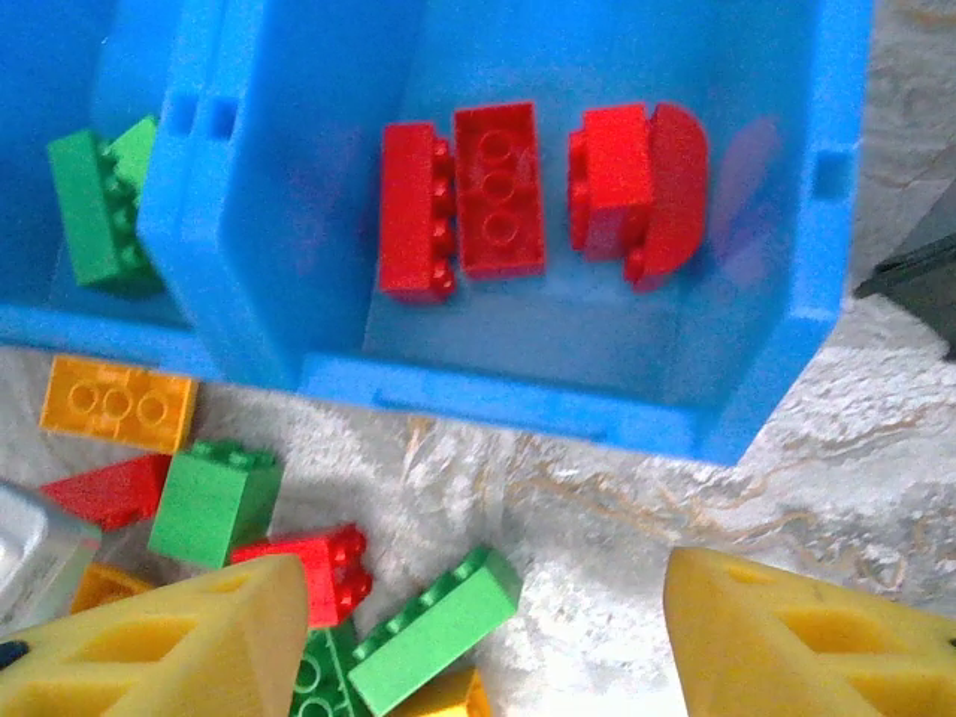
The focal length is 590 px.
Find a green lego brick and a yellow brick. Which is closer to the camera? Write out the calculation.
Green lego brick: at (472, 598), depth ≈ 20.2 cm
Yellow brick: at (97, 399), depth ≈ 24.0 cm
Compare the depths: 20.2 < 24.0
Closer: green lego brick
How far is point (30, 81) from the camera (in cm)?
24.3
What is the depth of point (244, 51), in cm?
14.3
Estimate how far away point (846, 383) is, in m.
0.223
